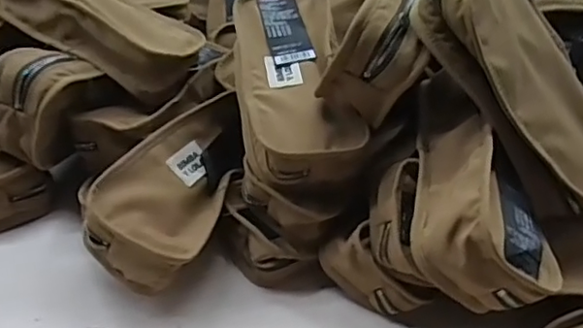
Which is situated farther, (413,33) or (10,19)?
(10,19)

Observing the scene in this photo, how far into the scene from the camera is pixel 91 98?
54.4 centimetres

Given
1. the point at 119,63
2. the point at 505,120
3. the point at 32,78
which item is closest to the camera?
the point at 505,120

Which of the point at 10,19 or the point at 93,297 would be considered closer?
the point at 93,297

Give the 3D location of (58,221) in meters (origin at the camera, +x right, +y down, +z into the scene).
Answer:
(-0.203, 0.050, 0.521)

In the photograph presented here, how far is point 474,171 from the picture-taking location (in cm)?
37.1

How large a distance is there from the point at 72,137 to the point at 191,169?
115 millimetres

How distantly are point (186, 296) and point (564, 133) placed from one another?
0.303m

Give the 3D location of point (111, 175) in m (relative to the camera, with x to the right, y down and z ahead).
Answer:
(-0.131, 0.008, 0.435)

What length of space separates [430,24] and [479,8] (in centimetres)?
3.1

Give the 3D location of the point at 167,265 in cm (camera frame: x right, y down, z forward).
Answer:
(-8.7, 7.1, 41.8)

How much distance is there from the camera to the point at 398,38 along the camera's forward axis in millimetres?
389

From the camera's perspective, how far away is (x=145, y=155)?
456 millimetres

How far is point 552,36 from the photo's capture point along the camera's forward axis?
1.376ft

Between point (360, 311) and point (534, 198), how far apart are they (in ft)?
0.514

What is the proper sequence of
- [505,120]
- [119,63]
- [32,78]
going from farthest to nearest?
[119,63] → [32,78] → [505,120]

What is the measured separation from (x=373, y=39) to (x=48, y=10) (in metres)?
0.302

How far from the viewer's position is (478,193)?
0.353m

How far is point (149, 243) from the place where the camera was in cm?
42.1

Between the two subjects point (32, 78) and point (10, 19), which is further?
point (10, 19)

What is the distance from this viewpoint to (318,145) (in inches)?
16.90

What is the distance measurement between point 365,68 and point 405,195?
9.1 centimetres

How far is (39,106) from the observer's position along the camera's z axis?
459 mm
